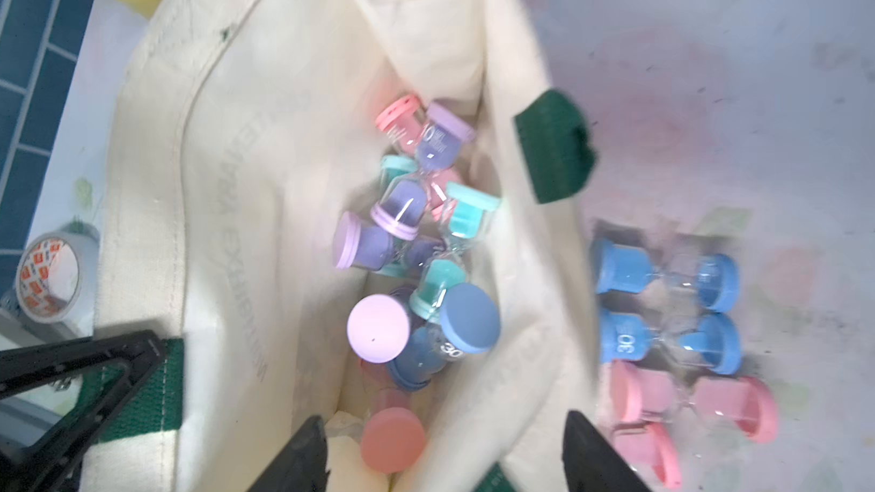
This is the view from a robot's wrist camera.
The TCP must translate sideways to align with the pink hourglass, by 3.0 cm left.
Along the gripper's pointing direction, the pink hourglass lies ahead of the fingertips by 9.7 cm.
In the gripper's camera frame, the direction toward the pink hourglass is down.
